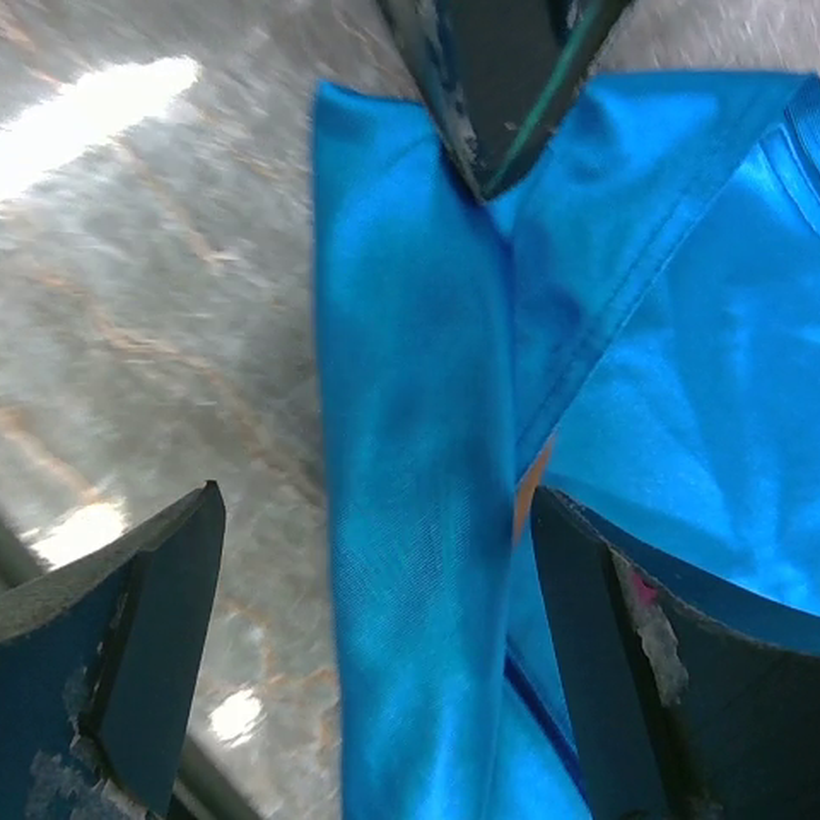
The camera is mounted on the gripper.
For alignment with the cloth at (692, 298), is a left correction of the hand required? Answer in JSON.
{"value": false}
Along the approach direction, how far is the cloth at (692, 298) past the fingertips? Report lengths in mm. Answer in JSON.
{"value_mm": 59}
